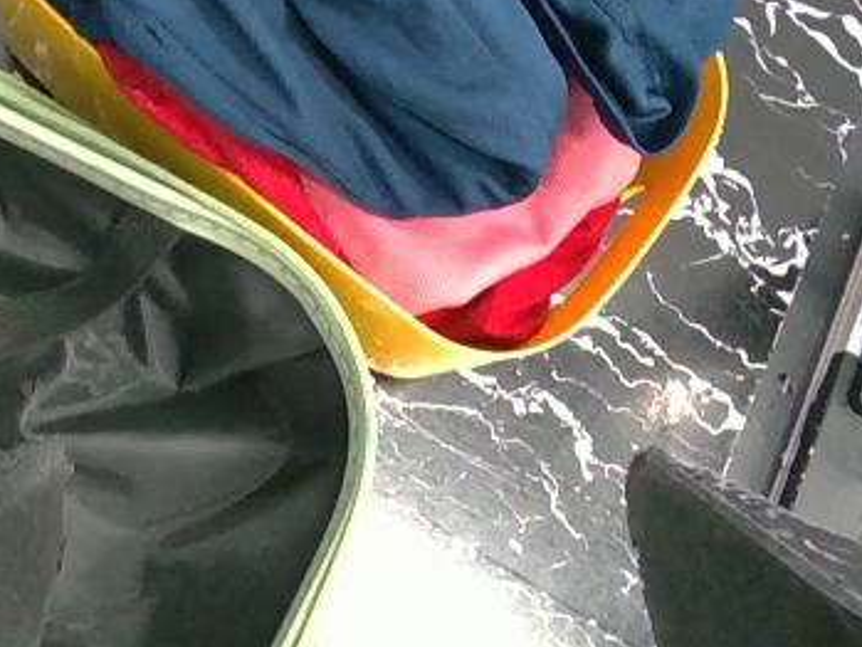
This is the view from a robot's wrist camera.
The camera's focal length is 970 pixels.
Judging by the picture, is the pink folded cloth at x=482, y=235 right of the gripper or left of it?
right
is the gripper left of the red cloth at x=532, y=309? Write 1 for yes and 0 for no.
1
